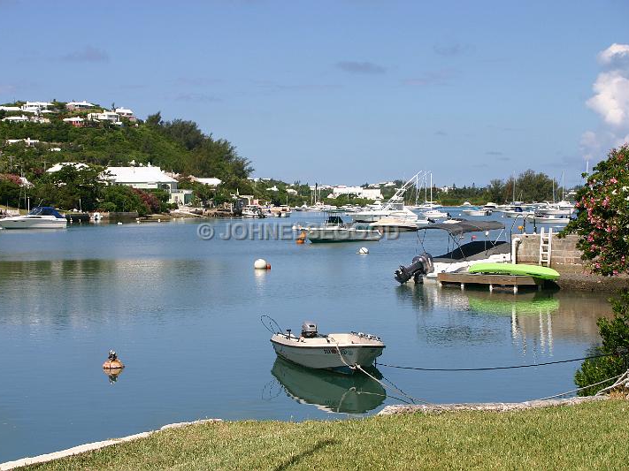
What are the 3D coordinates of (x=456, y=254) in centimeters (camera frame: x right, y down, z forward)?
(928, 127, 5705)

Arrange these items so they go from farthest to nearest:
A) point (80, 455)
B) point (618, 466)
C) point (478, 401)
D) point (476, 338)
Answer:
1. point (476, 338)
2. point (478, 401)
3. point (80, 455)
4. point (618, 466)

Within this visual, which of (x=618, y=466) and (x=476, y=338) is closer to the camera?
(x=618, y=466)

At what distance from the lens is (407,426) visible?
14.2 meters

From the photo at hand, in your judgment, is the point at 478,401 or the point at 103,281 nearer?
the point at 478,401

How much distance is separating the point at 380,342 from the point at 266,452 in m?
14.1

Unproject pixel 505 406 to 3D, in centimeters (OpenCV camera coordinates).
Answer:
(359, 321, 1644)

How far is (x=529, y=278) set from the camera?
1858 inches

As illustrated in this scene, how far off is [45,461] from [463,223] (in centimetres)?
4921

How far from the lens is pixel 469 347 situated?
32263 millimetres

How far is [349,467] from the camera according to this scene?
38.4 feet

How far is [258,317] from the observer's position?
39680 millimetres

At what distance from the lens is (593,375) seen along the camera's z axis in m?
19.2

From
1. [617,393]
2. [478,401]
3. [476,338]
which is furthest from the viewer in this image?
[476,338]

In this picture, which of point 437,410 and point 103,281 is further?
point 103,281

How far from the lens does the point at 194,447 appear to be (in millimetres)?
14716

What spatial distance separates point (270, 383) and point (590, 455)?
50.0 feet

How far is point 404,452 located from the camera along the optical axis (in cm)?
1225

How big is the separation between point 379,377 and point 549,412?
39.4 feet

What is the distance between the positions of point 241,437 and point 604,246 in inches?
550

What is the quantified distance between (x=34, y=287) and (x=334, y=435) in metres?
41.5

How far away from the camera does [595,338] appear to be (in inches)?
1302

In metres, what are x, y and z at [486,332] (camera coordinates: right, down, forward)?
(6.95, 3.94, 35.44)
